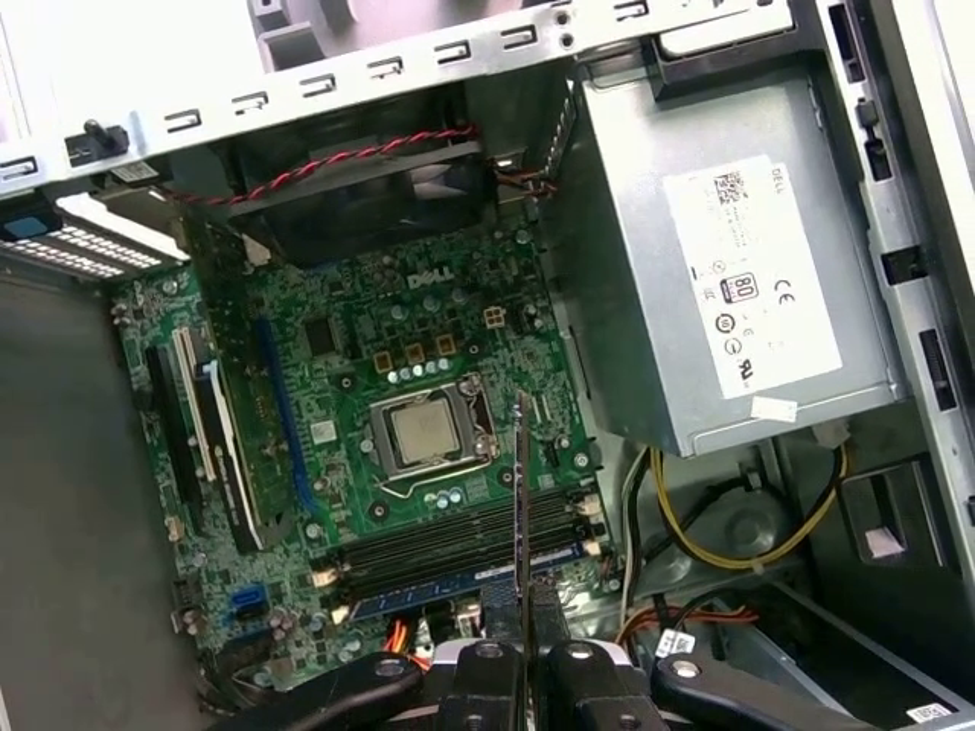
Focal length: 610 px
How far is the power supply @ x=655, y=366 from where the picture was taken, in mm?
206 millimeters
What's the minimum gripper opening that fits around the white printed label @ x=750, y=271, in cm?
4 centimeters
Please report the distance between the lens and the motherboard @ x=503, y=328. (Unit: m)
0.35 meters
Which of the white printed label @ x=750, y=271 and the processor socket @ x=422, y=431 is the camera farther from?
The processor socket
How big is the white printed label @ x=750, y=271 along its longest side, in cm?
8 centimeters
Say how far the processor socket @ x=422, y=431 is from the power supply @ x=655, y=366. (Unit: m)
0.17 meters
